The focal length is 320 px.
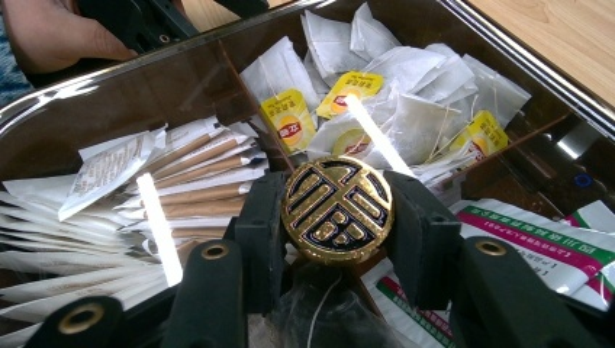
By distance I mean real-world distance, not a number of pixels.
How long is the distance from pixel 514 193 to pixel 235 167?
0.492ft

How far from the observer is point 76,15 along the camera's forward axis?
0.586ft

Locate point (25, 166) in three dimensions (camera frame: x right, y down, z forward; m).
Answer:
(-0.138, -0.004, 0.153)

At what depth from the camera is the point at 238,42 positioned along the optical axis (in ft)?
0.57

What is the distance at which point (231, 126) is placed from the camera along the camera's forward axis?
18.7cm

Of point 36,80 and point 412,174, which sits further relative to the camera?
point 36,80

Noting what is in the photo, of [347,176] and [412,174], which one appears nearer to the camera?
[347,176]

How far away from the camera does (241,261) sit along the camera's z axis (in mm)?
65

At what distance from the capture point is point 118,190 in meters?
0.14

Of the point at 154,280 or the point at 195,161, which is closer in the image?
the point at 154,280

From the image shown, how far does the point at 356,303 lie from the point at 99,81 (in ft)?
0.51

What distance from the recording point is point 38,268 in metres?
0.12

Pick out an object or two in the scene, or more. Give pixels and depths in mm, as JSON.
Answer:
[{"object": "metal tray", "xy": [522, 61], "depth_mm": 150}, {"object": "round black-and-gold knob", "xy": [337, 209], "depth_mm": 87}]

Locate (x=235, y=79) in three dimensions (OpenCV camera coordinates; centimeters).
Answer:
(-4.0, -5.4, 17.8)

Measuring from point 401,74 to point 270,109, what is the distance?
69 millimetres

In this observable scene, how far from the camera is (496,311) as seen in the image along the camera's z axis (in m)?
0.05

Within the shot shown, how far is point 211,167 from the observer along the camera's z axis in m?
0.15

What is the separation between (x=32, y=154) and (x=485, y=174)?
22.2 cm
